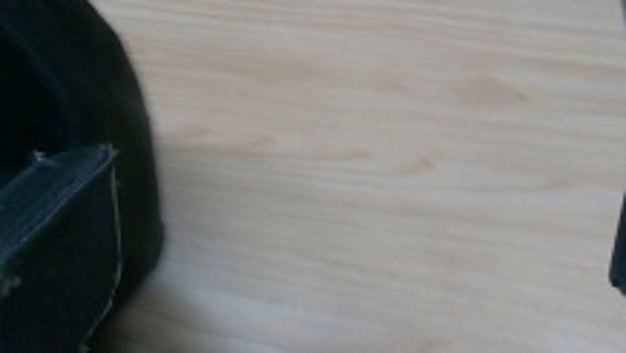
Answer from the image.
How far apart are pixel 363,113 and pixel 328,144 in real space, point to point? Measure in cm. roughly 3 cm
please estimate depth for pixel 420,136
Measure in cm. roughly 33 cm
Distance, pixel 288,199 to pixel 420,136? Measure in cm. roughly 8 cm
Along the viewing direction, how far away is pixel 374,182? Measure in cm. roughly 30 cm
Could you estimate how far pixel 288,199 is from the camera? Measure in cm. roughly 30 cm
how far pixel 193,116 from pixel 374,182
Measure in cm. roughly 11 cm
